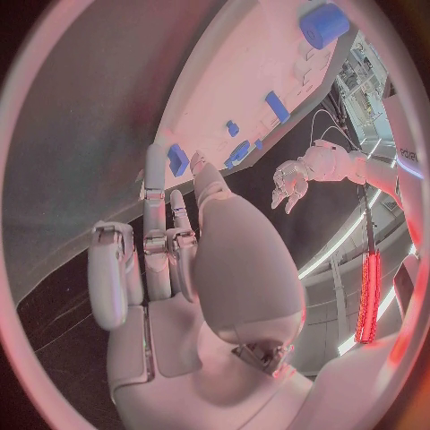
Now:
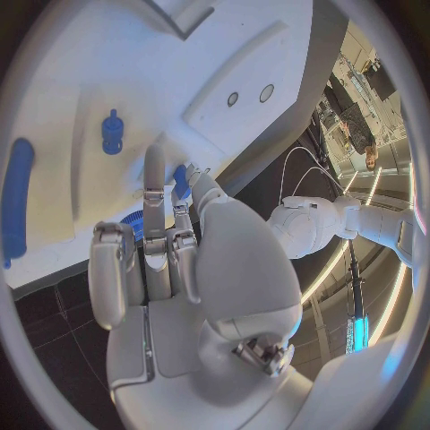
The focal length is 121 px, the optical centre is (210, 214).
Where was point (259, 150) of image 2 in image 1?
[293, 113]
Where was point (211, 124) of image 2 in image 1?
[284, 104]
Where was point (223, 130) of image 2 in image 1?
[286, 106]
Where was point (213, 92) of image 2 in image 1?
[289, 94]
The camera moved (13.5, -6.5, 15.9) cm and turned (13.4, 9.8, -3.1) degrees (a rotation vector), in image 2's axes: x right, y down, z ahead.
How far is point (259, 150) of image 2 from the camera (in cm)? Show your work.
Same point in image 1: (293, 113)
Lens distortion: too large to triangulate
Depth ≈ 27.8 cm
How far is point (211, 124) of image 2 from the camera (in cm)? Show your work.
Same point in image 1: (284, 104)
Lens distortion: too large to triangulate
Depth ≈ 10.9 cm
